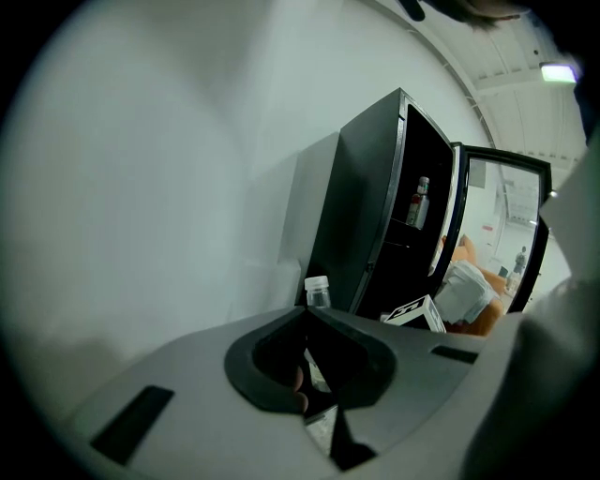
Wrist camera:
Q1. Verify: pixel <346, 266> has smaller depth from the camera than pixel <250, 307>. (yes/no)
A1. Yes

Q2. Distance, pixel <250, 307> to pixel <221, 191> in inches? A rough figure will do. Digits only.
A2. 20

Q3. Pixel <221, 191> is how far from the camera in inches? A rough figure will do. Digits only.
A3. 17

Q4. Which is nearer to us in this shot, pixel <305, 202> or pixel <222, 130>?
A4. pixel <222, 130>

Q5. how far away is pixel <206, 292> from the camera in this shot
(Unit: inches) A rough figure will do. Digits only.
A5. 20

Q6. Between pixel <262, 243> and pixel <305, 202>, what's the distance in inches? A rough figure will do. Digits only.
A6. 10

